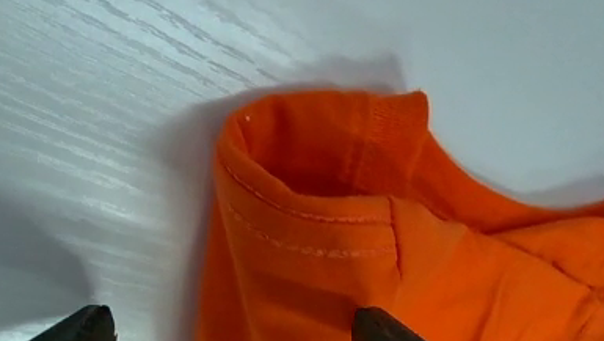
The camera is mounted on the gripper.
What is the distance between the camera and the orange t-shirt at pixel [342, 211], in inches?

5 inches, roughly.

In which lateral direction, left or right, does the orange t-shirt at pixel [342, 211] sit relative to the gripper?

Right, I think.

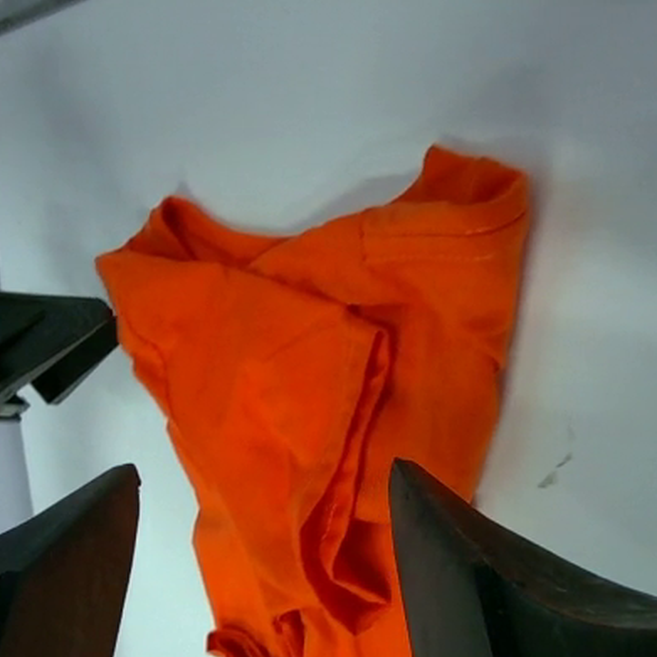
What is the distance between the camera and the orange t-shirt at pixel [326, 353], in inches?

11 inches, roughly.

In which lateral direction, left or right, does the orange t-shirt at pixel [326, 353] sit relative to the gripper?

Right, I think.

